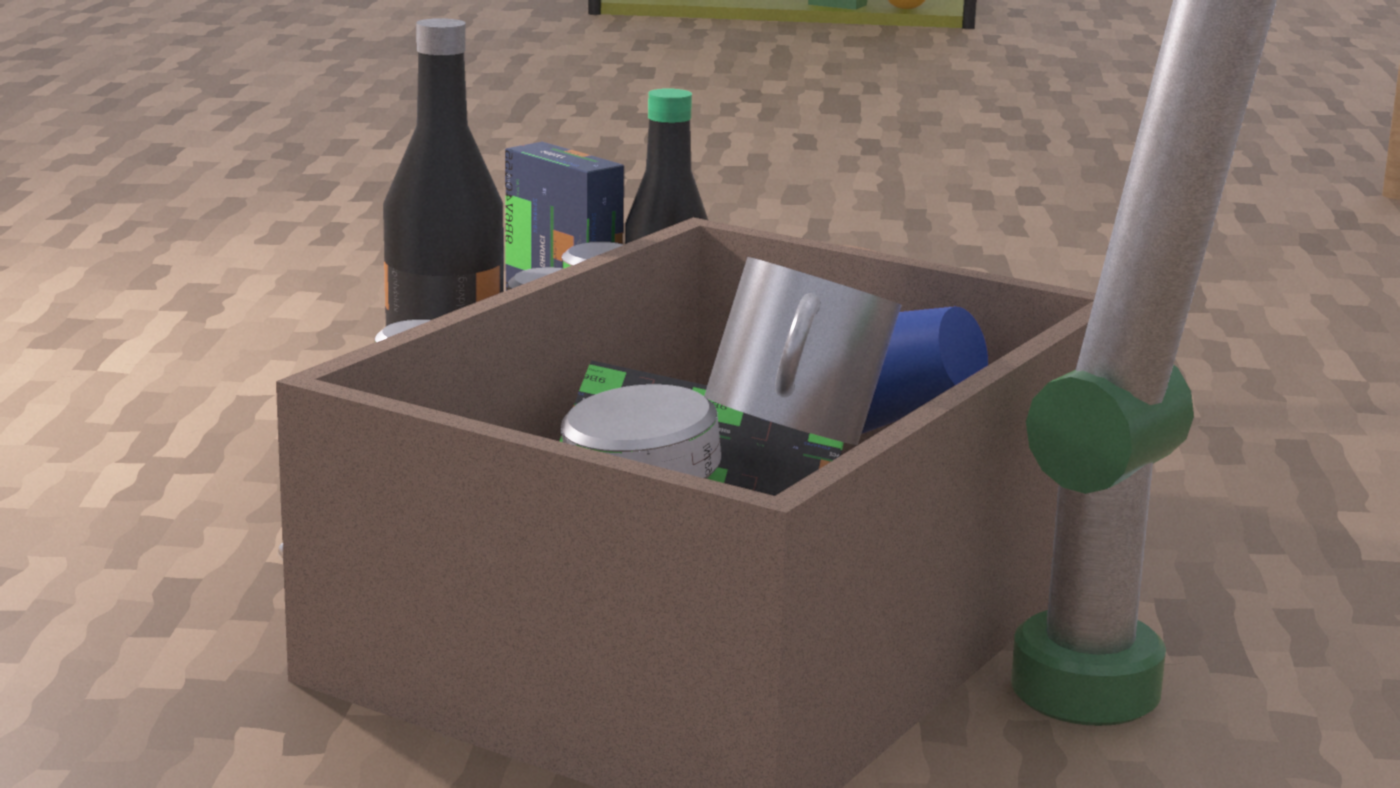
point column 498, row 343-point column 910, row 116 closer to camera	point column 498, row 343
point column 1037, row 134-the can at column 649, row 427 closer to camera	can at column 649, row 427
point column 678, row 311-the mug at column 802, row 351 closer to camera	mug at column 802, row 351
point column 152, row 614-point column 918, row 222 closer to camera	point column 152, row 614
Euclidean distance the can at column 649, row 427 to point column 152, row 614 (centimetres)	31
